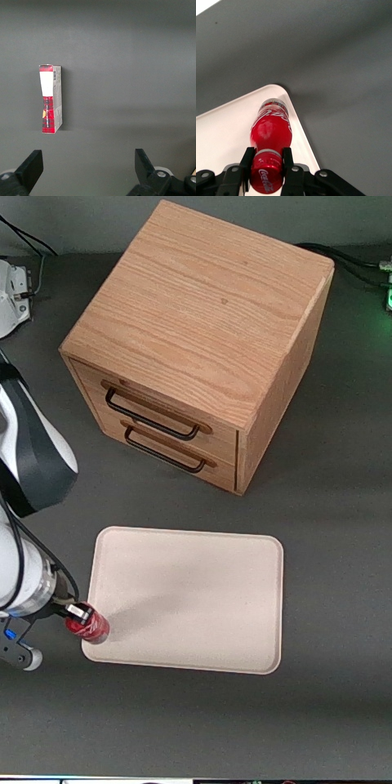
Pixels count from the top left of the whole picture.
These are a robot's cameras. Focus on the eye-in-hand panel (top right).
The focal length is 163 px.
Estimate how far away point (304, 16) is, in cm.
30.8
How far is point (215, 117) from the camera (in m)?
0.35
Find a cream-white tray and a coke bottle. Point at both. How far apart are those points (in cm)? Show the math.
Cream-white tray: pixel (199, 143), depth ≈ 35.6 cm
Coke bottle: pixel (270, 131), depth ≈ 16.2 cm
Difference in the image plane ≈ 17.6 cm
Depth difference = 35.6 - 16.2 = 19.4 cm
Distance = √(difference in the image plane² + depth difference²) = √(17.6² + 19.4²) = 26.2 cm
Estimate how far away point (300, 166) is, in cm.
11.2
